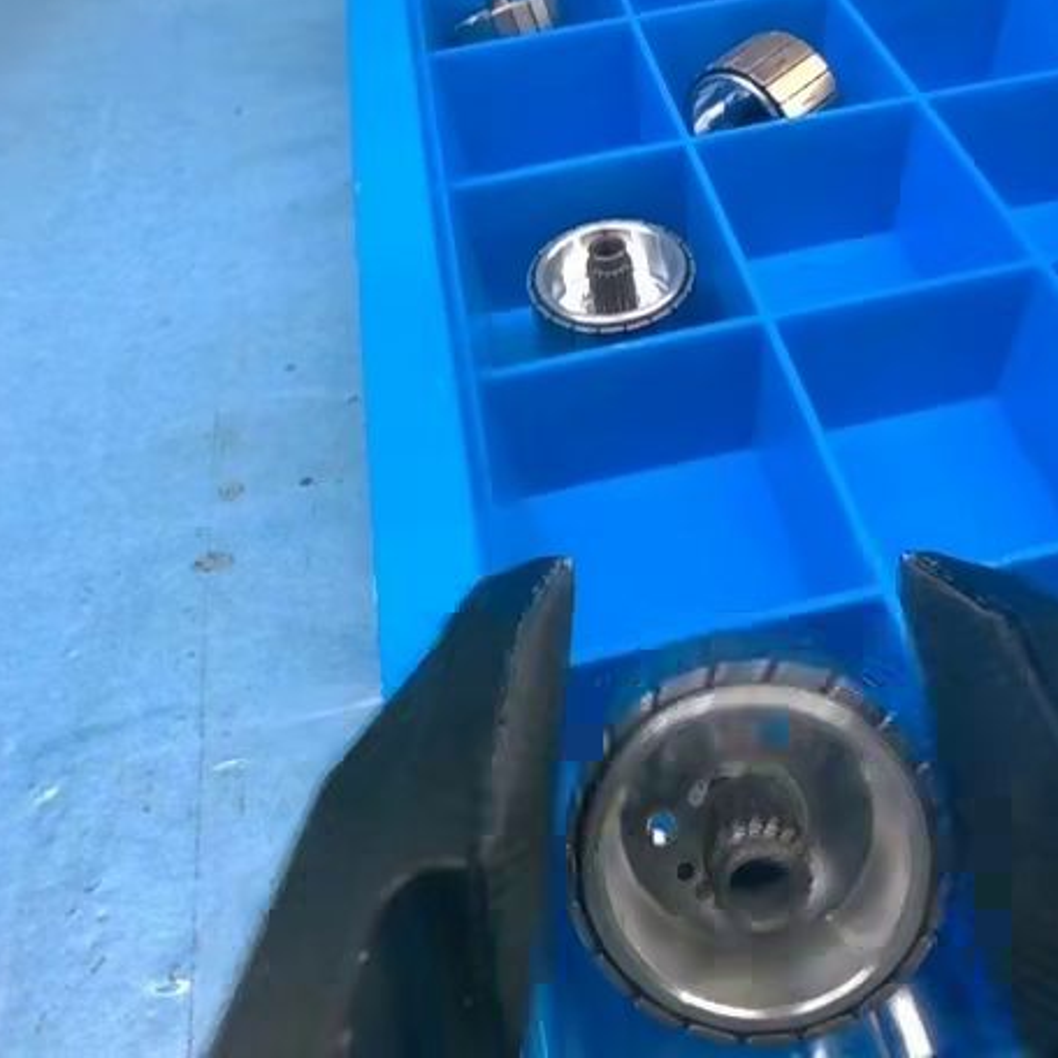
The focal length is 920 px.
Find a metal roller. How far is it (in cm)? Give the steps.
Pixel: (752, 850)
Endpoints: (574, 850), (936, 850)
Apparent size = 936 − 574 = 362 px
Actual size ≈ 3.6 cm
Depth = focal length × actual size ÷ apparent size = 920 × 3.6 ÷ 362 = 9.1 cm
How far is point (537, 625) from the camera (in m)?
0.091
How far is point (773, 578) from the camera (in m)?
0.165
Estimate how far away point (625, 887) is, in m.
0.093
